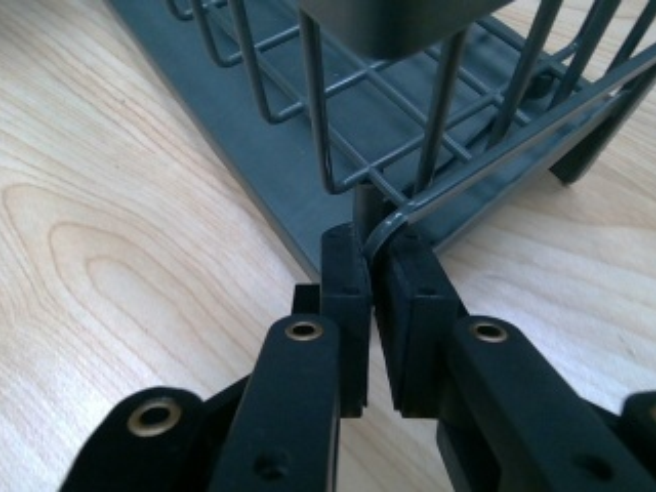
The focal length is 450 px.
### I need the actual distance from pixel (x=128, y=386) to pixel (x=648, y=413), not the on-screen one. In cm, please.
12.3cm.

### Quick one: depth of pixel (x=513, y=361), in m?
0.063m.

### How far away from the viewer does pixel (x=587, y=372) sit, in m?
0.123m.

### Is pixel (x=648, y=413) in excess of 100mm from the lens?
No.

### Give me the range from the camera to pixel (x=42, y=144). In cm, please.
17.5cm.

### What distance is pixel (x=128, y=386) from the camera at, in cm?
12.8cm.

